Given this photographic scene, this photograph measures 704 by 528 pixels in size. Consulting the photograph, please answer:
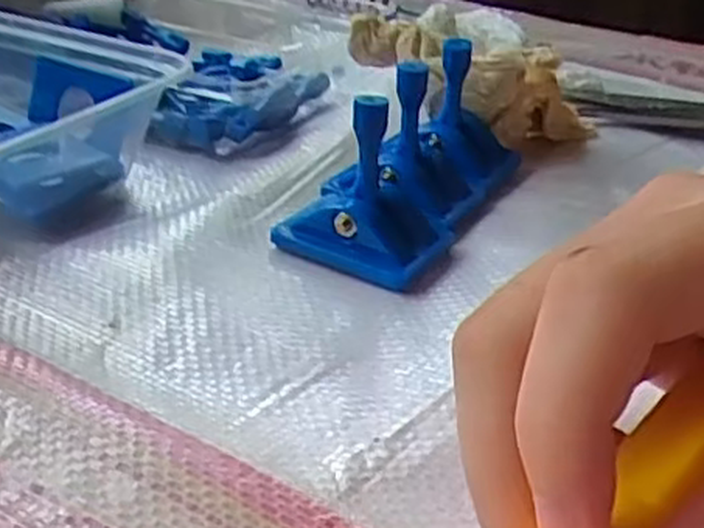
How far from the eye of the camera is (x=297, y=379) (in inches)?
8.06

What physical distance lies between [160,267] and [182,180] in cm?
6.0

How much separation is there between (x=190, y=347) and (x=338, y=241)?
5.7 centimetres

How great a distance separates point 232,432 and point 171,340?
3.7cm

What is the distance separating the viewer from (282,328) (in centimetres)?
22.1

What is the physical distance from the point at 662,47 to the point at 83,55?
31.3 cm

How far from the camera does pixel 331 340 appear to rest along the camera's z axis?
219 mm

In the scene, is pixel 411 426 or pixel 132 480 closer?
pixel 132 480

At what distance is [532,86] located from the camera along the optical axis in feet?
1.055

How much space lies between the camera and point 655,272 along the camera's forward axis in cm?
12.3

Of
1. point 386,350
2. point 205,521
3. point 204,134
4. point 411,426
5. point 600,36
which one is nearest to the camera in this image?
point 205,521

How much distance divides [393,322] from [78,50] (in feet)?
0.504

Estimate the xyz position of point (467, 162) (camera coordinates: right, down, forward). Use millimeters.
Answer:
(39, -34, 303)

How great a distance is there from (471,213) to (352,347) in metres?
0.084

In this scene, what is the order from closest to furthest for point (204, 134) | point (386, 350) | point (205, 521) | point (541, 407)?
point (541, 407) < point (205, 521) < point (386, 350) < point (204, 134)

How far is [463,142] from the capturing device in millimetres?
307

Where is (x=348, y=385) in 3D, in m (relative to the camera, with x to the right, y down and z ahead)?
(-0.001, 0.028, 0.204)

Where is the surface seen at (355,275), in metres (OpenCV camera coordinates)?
(0.001, 0.003, 0.248)

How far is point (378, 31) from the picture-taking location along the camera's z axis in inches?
13.19

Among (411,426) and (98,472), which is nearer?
(98,472)

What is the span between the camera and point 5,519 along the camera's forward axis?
0.157 meters

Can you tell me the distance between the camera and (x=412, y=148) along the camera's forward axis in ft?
0.921

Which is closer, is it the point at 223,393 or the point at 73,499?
the point at 73,499
